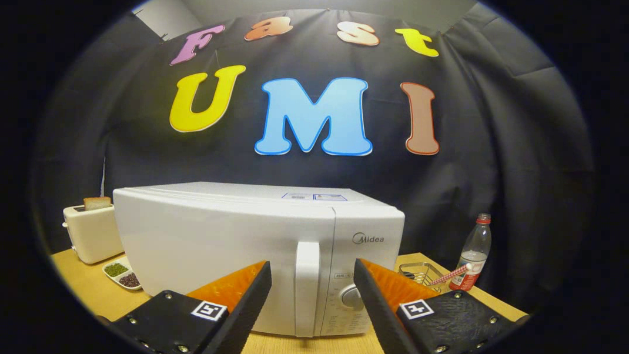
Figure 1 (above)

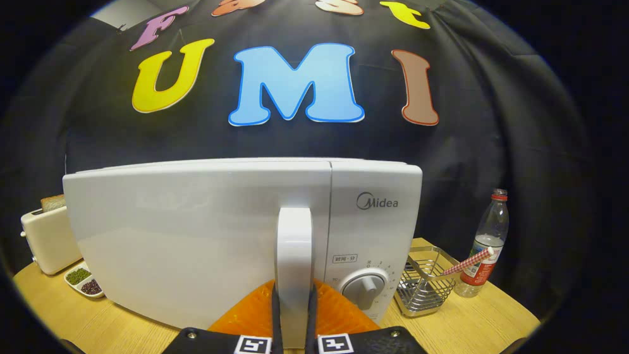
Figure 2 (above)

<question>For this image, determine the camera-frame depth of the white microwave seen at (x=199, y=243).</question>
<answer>123 mm</answer>
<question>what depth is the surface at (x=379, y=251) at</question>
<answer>138 mm</answer>
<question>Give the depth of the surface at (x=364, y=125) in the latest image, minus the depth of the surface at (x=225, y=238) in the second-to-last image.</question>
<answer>341 mm</answer>
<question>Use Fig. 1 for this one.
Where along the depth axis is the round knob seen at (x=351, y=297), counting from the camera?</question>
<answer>164 mm</answer>
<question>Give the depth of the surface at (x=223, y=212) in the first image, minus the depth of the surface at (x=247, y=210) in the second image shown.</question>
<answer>41 mm</answer>
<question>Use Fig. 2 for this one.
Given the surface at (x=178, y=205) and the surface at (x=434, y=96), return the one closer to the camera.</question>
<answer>The surface at (x=178, y=205)</answer>
